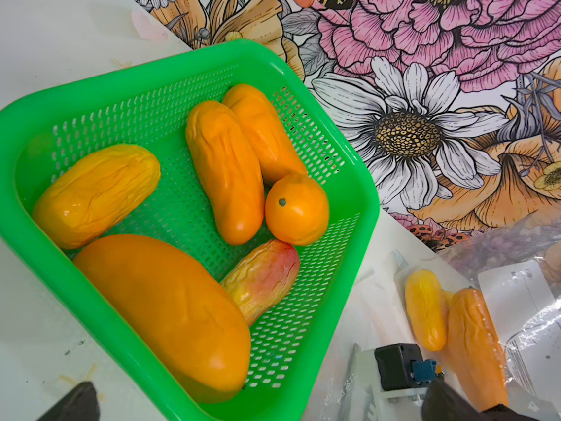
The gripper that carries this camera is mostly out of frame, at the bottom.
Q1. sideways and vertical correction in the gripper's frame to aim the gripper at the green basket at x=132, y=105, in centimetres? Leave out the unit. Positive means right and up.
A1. [-11.3, 3.7]

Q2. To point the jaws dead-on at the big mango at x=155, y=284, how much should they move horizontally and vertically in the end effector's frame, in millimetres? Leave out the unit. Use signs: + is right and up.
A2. [-79, -63]

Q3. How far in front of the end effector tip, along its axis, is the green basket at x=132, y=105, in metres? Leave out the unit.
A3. 0.230

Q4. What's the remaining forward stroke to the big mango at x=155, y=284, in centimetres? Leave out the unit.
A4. 13.1

